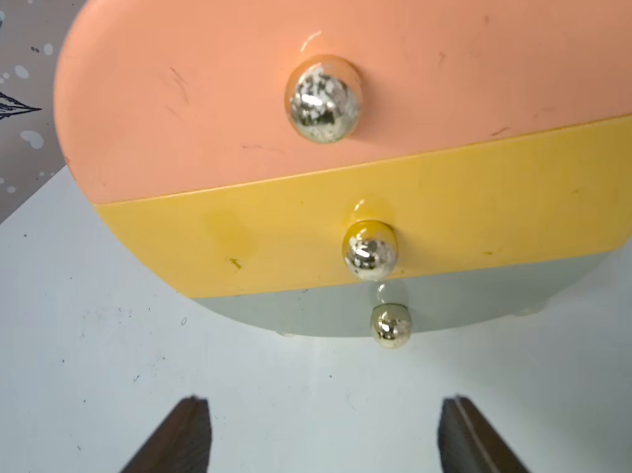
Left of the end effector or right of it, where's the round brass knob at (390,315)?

Right

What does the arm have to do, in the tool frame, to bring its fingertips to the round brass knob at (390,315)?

0.034 metres right, 0.063 metres down, 0.097 metres forward

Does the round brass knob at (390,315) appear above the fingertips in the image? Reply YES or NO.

YES

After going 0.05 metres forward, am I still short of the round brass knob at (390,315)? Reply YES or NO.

YES

